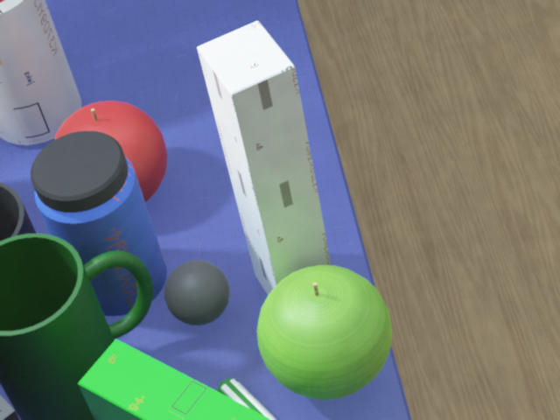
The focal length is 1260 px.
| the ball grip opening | 42 mm |
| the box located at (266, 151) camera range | 710 mm |
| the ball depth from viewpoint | 802 mm |
